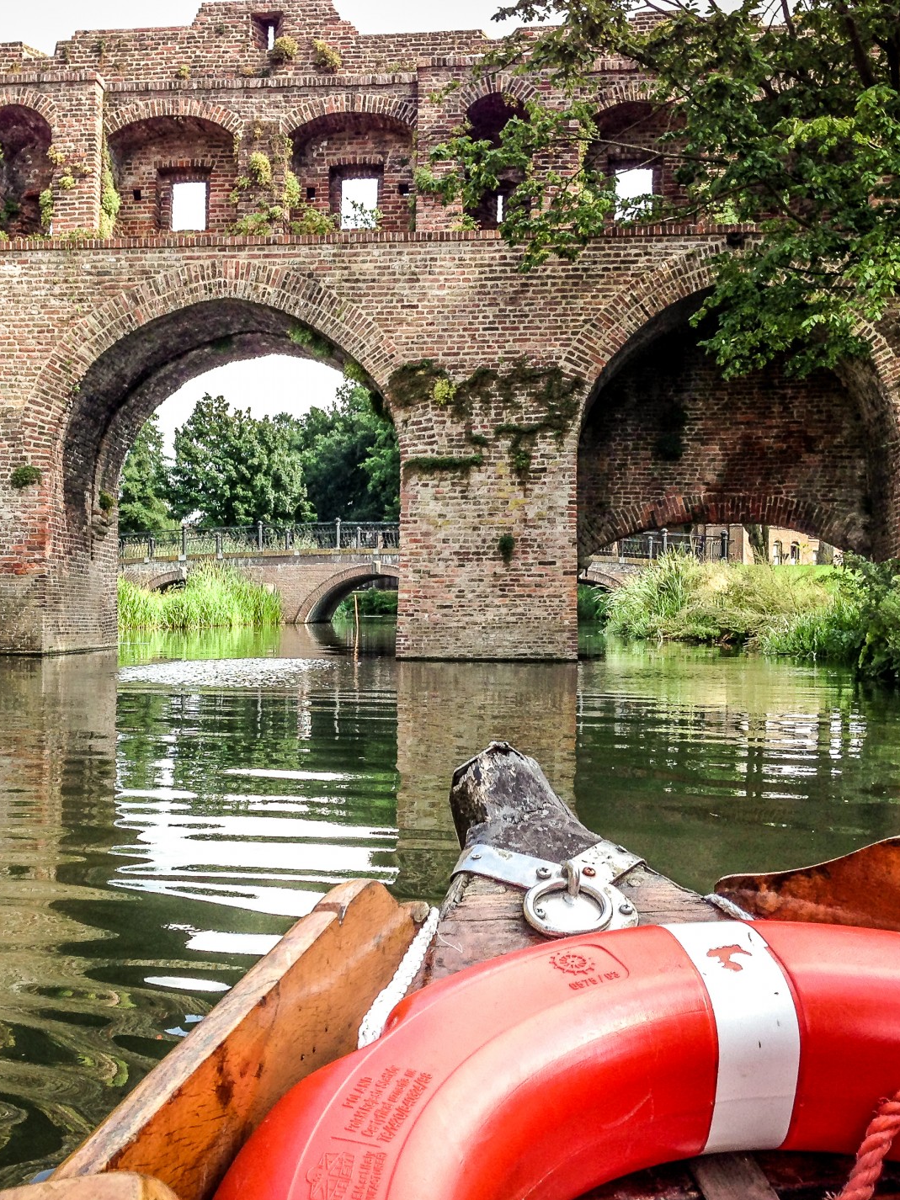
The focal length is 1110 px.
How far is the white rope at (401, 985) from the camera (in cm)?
177.1
